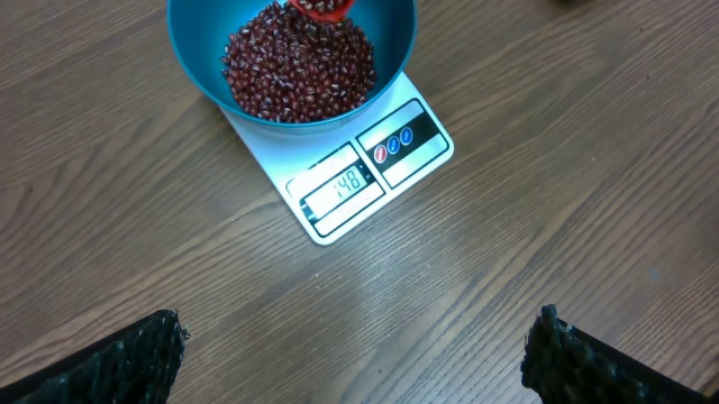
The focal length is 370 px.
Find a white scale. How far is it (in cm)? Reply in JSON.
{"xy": [340, 170], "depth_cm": 31.3}
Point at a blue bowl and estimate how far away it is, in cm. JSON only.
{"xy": [203, 20], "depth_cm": 27.0}
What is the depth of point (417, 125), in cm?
32.5
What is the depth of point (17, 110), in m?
0.322
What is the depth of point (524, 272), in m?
0.330
